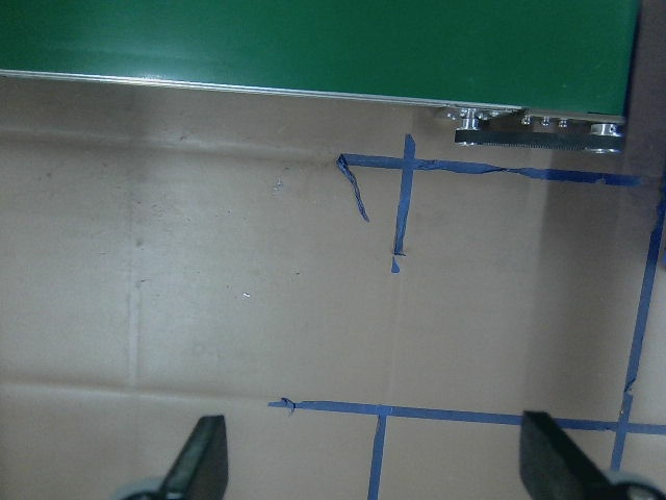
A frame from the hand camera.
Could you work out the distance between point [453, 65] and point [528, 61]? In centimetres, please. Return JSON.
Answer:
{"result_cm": 6}
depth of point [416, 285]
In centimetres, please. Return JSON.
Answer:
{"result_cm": 46}
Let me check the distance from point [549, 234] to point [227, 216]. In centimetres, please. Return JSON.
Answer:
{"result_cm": 30}
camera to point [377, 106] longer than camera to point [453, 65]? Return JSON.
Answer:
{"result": true}
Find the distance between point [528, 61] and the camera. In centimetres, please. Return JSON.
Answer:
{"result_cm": 36}
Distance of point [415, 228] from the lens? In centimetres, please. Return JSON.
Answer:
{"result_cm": 45}
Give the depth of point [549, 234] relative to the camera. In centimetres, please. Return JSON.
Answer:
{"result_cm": 45}
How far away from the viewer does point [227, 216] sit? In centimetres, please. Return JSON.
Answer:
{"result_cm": 45}
